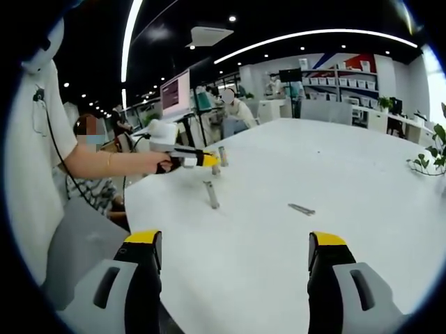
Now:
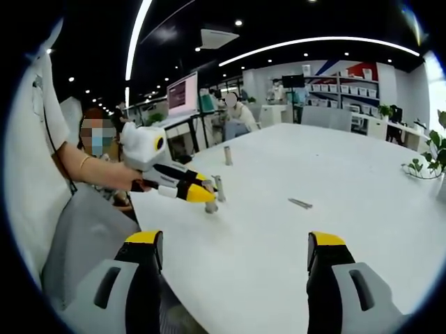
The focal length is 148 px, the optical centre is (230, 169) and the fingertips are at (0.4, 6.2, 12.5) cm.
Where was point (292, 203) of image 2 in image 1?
[293, 208]
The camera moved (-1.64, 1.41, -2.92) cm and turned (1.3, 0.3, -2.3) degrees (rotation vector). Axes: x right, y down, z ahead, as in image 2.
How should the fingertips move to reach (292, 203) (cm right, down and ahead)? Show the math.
Match in image 1: (293, 208)
Lens distortion: too large to triangulate
Depth by eye ~ 29.5 cm
Right of the camera ~ 13.5 cm
Down from the camera ~ 7.4 cm
From the fingertips = (right, down, depth) - fingertips = (13.5, 7.4, 29.5) - (0.4, 6.2, 12.5) = (13.1, 1.2, 17.0) cm
Between the fingers? no
